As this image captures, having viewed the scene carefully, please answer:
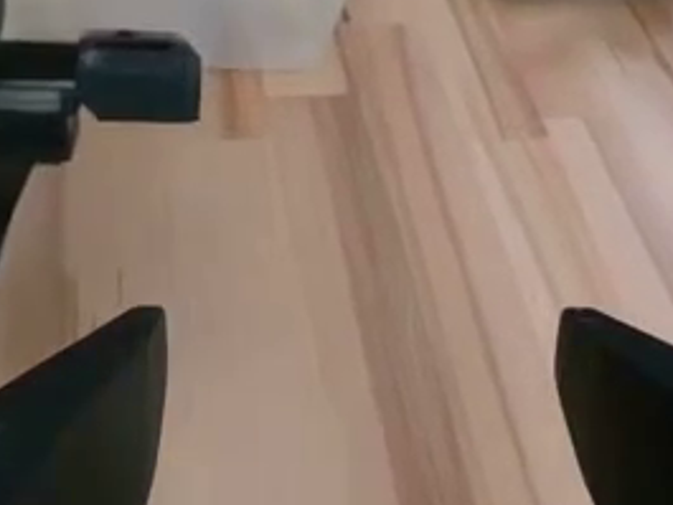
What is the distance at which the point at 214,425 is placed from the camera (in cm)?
29.6

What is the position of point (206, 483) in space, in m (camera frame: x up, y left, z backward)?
(-0.078, 0.045, -0.284)

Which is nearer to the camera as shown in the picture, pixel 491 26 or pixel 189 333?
pixel 189 333

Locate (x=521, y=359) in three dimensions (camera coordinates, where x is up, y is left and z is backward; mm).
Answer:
(-42, -73, -337)

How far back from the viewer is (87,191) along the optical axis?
33.7 centimetres

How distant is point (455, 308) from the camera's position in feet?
1.126

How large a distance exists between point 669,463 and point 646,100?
39.2cm

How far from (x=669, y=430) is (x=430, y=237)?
0.915ft

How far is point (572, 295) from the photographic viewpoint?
0.359 m

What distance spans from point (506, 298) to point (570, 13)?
0.204 m

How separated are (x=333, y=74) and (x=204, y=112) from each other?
0.232 feet

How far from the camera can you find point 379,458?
0.302 metres

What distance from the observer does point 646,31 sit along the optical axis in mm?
473

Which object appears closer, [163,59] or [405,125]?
[163,59]

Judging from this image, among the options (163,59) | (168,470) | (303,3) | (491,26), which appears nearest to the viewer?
(163,59)

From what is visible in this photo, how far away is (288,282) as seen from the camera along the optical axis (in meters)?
0.334

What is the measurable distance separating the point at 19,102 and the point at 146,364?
0.481 feet

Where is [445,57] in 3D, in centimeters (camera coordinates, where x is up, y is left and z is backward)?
(10.2, -5.6, -42.7)

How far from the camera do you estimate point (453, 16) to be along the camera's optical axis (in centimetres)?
44.7

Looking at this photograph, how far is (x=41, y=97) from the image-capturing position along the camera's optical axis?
21.5 centimetres

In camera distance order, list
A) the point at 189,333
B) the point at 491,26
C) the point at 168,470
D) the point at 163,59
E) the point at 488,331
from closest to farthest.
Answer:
the point at 163,59
the point at 168,470
the point at 189,333
the point at 488,331
the point at 491,26

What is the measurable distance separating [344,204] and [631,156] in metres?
0.154

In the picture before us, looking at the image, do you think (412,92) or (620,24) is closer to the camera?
(412,92)
